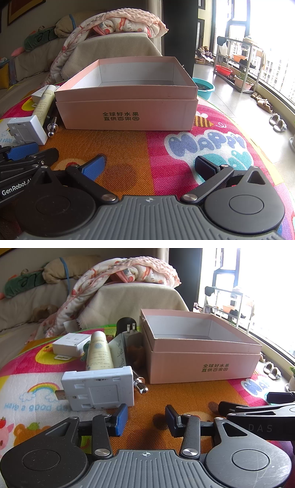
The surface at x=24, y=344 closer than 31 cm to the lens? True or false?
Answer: False
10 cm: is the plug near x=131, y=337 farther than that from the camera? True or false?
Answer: True
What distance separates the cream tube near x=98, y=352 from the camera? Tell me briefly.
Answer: Around 20.8 cm.
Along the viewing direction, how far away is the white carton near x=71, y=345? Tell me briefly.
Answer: I'd estimate 25.5 cm.
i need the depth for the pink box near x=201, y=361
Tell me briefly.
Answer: That's 19.9 cm.
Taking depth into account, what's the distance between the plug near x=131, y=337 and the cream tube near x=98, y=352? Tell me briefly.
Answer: My estimate is 7.2 cm.
